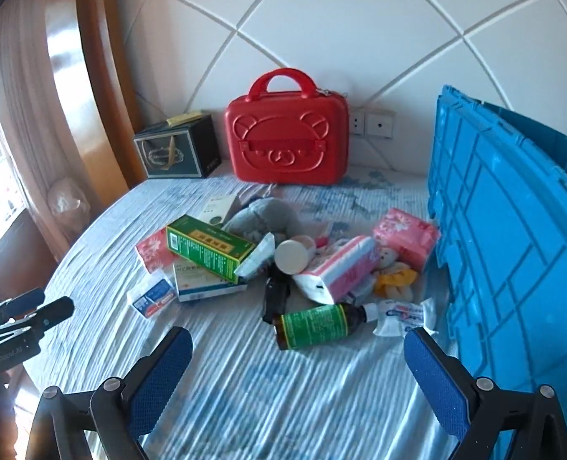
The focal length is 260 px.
Prompt: Locate a green label with one point. If it isn't there, say 'can't see it'.
Response: (318, 326)

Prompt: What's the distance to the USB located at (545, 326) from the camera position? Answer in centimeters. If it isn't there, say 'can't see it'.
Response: can't see it

